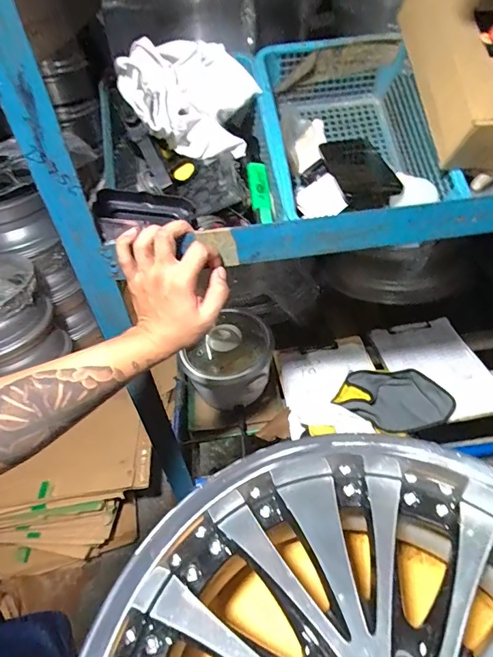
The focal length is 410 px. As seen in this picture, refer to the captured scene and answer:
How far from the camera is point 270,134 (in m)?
0.544

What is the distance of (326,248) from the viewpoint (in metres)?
0.487

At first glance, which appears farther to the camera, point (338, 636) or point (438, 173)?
point (438, 173)

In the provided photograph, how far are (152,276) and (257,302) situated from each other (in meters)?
0.753

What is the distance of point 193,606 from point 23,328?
4.442 ft

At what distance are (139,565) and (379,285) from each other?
1.062 meters

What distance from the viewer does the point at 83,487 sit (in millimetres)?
1346

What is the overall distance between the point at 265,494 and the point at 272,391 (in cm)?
49.4

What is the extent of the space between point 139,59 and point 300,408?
71.8 centimetres

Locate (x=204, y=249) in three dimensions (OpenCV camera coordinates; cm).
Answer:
(-4.5, -8.5, 44.1)

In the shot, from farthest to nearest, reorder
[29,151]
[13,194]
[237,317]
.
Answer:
1. [13,194]
2. [237,317]
3. [29,151]

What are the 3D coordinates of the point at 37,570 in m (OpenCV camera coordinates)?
(-0.704, 0.817, 1.388)

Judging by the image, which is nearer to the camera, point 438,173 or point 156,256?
point 156,256

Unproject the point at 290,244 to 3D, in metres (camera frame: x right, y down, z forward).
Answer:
(0.051, -0.098, 0.480)

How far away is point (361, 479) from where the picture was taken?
499mm

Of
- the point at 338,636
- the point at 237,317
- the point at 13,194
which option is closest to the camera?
the point at 338,636

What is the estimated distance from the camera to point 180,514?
435mm

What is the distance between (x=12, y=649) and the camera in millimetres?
445

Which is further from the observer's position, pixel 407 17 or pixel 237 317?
pixel 237 317

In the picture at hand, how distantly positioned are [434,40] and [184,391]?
2.714 feet

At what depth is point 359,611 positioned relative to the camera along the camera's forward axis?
37.0 centimetres

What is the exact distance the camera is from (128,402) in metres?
1.405

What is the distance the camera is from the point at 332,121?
65.8 centimetres
